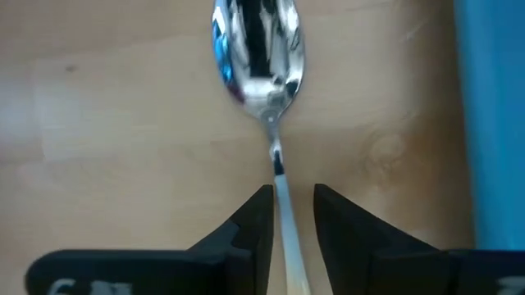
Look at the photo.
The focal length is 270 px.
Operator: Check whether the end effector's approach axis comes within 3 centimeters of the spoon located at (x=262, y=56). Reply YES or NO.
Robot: NO
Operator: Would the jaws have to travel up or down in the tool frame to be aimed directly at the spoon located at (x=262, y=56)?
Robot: Up
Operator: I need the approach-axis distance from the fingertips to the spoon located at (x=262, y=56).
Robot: Roughly 2.2 centimeters
